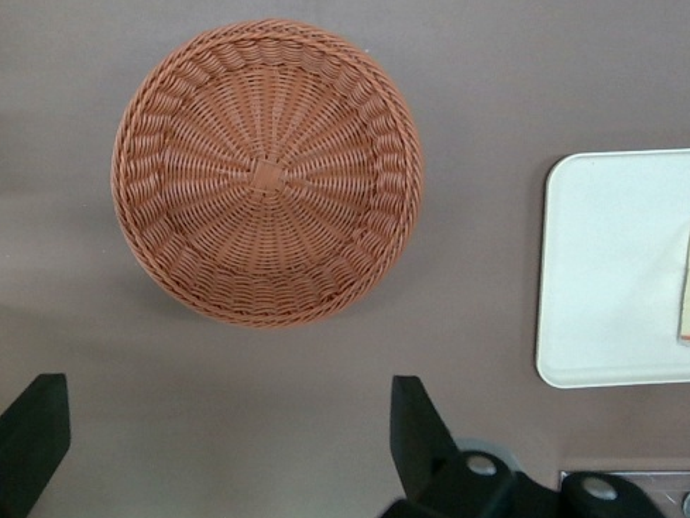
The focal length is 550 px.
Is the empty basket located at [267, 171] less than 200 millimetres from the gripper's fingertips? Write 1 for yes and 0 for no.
0
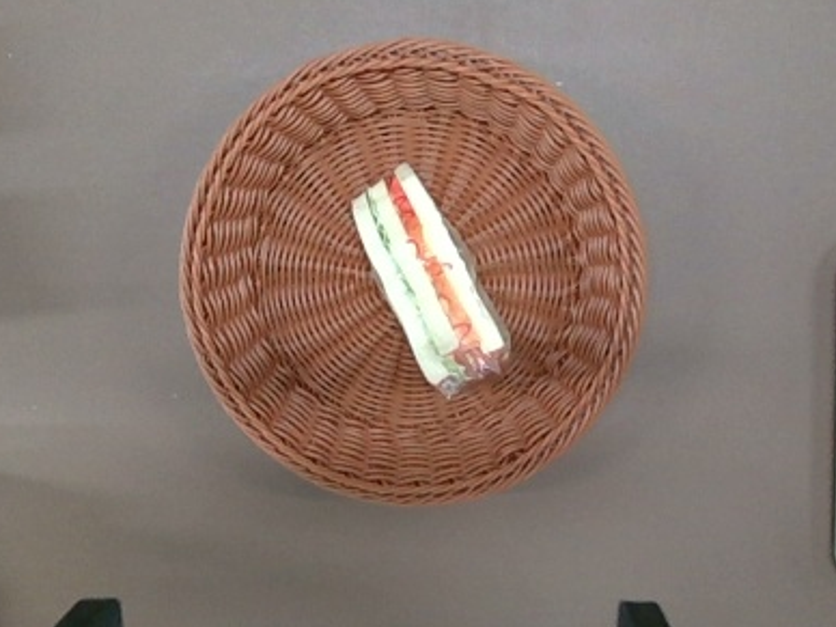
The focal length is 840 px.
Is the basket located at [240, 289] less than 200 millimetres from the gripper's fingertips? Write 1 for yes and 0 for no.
0
